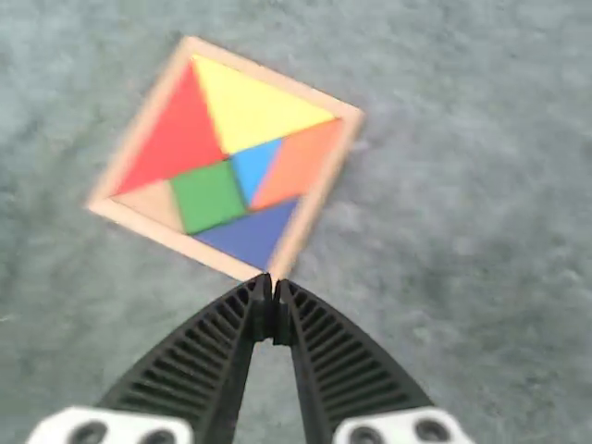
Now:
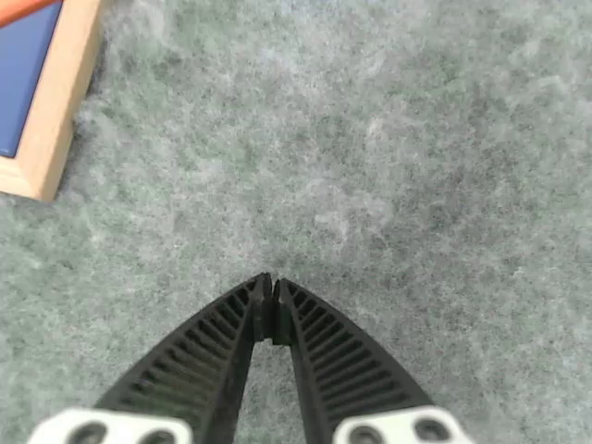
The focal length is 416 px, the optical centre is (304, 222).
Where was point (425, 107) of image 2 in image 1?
[492, 274]
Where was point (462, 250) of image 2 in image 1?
[505, 366]
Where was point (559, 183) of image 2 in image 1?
[576, 335]
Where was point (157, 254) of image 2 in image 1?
hidden
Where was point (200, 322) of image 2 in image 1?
on the gripper
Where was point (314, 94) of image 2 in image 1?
[424, 257]
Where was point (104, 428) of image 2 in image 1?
on the gripper
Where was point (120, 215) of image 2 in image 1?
hidden
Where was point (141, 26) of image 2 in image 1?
[335, 208]
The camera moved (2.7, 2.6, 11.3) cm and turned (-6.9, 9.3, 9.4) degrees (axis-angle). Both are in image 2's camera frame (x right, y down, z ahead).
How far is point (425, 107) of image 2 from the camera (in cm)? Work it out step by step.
Same point in image 1: (492, 274)
Lens distortion: small
Without the rotation = (492, 274) rotated by (6.9, -9.3, -9.4) degrees = (417, 198)
Shift in y = 198 - 107 = 91 px
Pixels from centre = 198 - 222 = -24 px
Depth = (focal length · move down - pixels from centre · move ahead) / shift = (416 · 2.6 - (-24) · 11.3) / 91 = (1081.6 - (-271.2)) / 91 = 1352.8 / 91 = 14.9 cm
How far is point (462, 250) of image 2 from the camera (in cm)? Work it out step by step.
Same point in image 1: (505, 366)
Lens distortion: small
Without the rotation = (505, 366) rotated by (6.9, -9.3, -9.4) degrees = (438, 279)
Shift in y = 279 - 250 = 29 px
Pixels from centre = 279 - 222 = 57 px
Depth = (focal length · move down - pixels from centre · move ahead) / shift = (416 · 2.6 - 57 · 11.3) / 29 = (1081.6 - 644.1) / 29 = 437.5 / 29 = 15.1 cm
